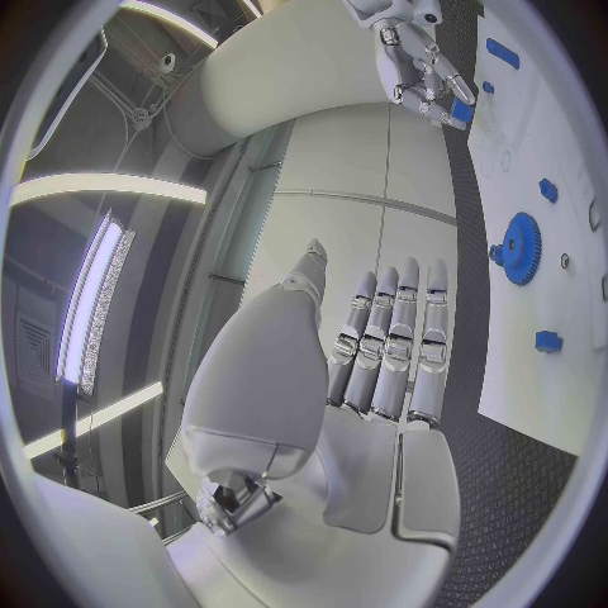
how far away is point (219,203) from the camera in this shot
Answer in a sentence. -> Relative to the camera, point (219,203) sits at a depth of 164.3 centimeters.
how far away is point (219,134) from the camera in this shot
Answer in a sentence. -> Relative to the camera, point (219,134) sits at a depth of 126.3 centimeters.
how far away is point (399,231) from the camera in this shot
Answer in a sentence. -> Relative to the camera, point (399,231) sits at a depth of 89.3 centimeters.
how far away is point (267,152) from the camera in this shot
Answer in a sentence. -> Relative to the camera, point (267,152) sits at a depth of 183.0 centimeters.
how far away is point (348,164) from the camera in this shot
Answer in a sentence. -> Relative to the camera, point (348,164) sits at a depth of 107.1 centimeters.
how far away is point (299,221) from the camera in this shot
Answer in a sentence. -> Relative to the camera, point (299,221) sits at a depth of 114.4 centimeters.
